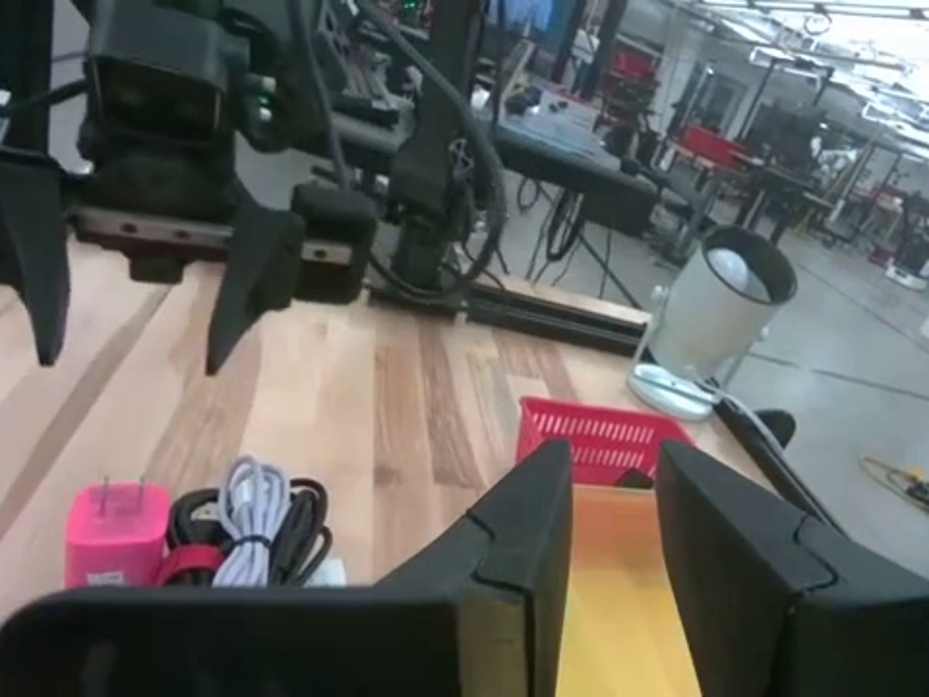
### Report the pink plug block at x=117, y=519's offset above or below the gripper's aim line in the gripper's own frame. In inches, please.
down: 3.8

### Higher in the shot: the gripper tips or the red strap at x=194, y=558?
the gripper tips

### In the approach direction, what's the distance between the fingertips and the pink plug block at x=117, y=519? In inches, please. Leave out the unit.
4.6

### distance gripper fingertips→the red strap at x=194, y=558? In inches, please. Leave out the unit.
9.2

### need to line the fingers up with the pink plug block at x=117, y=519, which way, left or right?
left

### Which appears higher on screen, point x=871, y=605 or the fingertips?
the fingertips

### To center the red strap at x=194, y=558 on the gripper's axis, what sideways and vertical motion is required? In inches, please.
left: 6.4, down: 4.6

